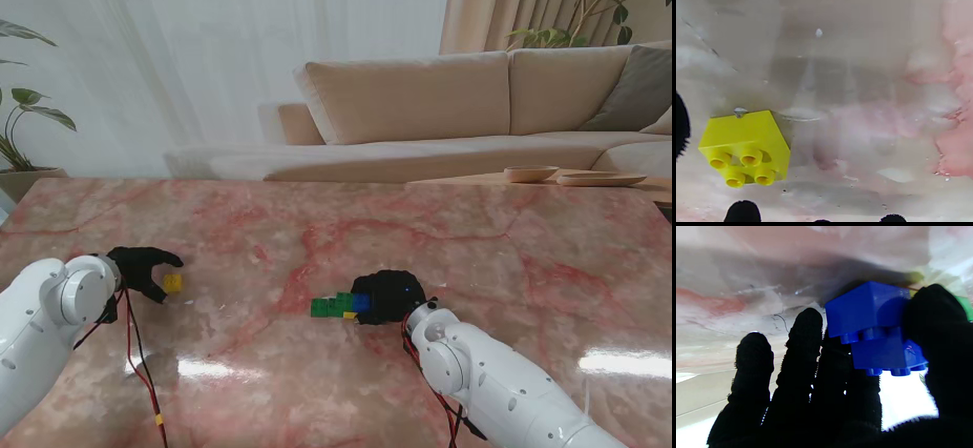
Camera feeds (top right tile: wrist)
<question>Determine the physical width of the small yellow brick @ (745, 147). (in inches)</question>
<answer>1.8 inches.</answer>
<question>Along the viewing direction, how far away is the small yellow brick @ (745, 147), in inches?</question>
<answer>5.5 inches.</answer>
